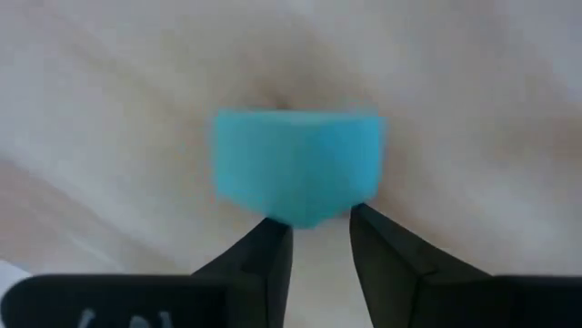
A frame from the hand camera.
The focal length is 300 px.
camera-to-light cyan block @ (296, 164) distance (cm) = 8.8
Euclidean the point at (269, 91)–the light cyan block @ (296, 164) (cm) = 2.5
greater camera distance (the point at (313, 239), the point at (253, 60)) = point at (313, 239)
